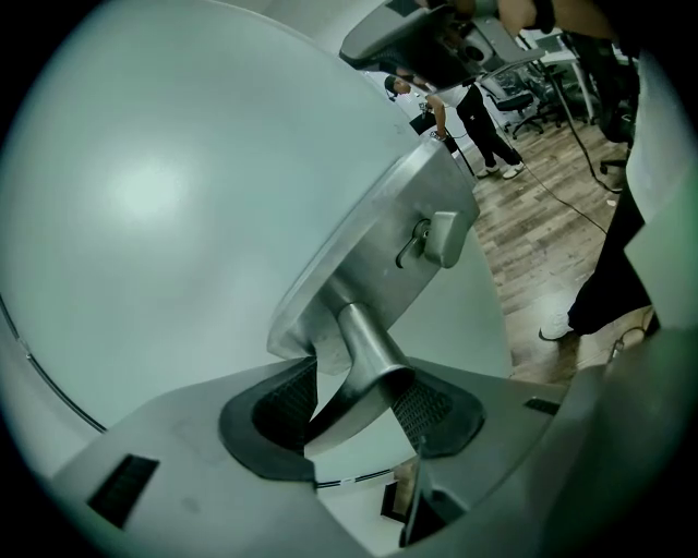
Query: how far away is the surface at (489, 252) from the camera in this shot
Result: 103.7 cm
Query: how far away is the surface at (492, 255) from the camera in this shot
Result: 100.3 cm
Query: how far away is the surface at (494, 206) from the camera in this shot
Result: 116.9 cm
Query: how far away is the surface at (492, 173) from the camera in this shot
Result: 132.1 cm
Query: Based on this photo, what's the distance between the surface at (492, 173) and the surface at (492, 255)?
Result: 117.6 cm
